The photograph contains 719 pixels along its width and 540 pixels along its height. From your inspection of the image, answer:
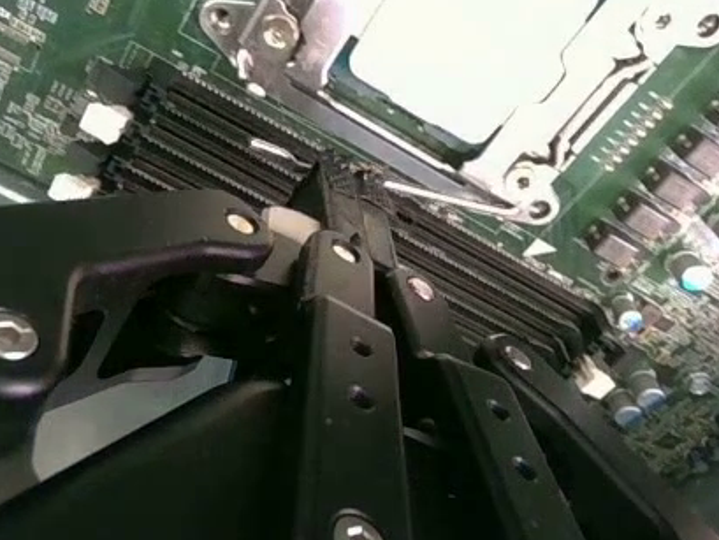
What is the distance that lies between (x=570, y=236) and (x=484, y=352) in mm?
83

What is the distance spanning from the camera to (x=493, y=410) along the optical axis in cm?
9.7

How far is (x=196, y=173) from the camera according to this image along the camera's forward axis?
17.2 centimetres

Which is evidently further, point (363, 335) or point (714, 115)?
point (714, 115)

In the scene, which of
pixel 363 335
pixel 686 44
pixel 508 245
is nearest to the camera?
pixel 363 335

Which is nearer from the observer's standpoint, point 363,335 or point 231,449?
point 231,449

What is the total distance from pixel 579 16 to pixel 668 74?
0.031 m

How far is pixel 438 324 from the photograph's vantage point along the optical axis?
0.119m

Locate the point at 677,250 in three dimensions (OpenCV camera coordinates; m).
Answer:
(0.085, -0.005, 0.195)

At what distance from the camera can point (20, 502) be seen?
0.059 meters

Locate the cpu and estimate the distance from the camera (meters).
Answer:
[468, 7], 0.148 meters

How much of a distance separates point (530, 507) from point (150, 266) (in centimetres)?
5.5

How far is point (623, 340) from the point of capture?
0.213 m

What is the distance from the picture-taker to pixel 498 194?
0.178m

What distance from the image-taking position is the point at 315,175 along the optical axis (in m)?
0.147

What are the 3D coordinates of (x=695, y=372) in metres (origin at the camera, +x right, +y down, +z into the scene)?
(0.101, 0.031, 0.222)

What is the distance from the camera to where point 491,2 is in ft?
0.484

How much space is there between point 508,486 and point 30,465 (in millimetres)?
52
